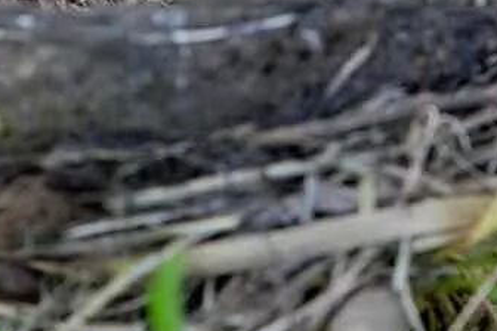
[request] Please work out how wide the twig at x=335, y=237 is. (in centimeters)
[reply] I'd say 0.4 cm.
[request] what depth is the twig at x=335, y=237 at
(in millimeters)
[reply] 268 mm or so.
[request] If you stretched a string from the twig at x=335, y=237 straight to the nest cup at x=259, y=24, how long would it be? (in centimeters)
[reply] 2.7 cm
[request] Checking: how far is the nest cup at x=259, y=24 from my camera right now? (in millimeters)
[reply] Depth: 277 mm.
